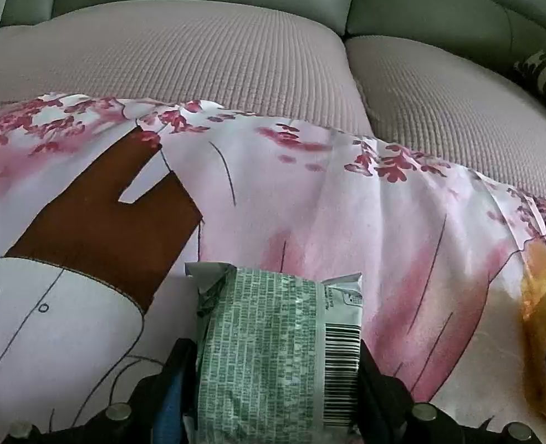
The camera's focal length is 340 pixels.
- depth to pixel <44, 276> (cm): 11.9
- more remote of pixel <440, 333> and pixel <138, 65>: pixel <138, 65>
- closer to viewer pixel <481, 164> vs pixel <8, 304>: pixel <8, 304>
